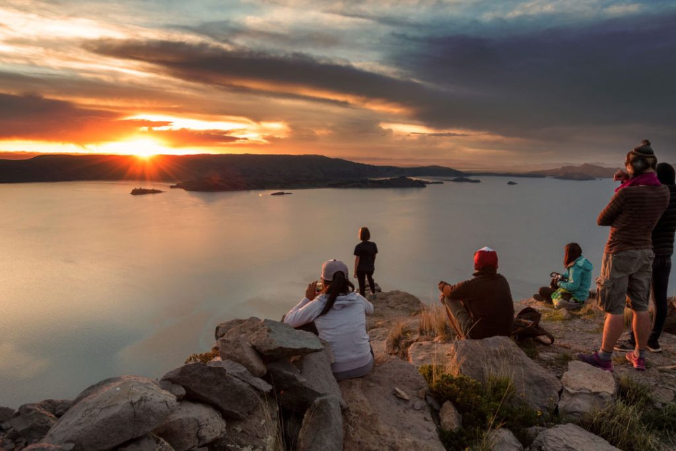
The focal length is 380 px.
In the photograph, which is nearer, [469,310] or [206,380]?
[206,380]

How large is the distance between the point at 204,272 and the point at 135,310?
974cm

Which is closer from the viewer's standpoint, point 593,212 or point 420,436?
point 420,436

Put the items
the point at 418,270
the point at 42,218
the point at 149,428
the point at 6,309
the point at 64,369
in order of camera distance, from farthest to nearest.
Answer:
1. the point at 42,218
2. the point at 418,270
3. the point at 6,309
4. the point at 64,369
5. the point at 149,428

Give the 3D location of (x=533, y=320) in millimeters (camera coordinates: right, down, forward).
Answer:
(3361, 1638, 6582)

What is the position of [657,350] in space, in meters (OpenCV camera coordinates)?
(4.91, 1.93, 5.88)

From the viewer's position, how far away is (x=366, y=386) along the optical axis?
15.6 ft

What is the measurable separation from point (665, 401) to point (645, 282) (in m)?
1.46

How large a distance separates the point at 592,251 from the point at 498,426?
1643 inches

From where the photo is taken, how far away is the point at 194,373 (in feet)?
11.6

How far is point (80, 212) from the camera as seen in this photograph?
210 feet

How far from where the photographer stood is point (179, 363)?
15398 mm

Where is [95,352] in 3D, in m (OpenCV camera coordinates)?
(-10.82, 5.68, 17.05)

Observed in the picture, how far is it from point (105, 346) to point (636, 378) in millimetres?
19558

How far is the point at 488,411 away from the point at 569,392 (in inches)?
51.1

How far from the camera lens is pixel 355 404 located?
4.37 metres

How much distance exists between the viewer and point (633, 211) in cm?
472

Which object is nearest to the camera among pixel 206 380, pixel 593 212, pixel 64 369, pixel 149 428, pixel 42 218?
pixel 149 428

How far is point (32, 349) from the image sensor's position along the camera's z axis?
17.8 metres

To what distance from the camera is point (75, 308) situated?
2342 cm

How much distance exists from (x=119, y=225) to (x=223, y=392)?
57.4 meters

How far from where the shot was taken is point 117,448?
2.69m

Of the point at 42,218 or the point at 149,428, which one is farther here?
the point at 42,218
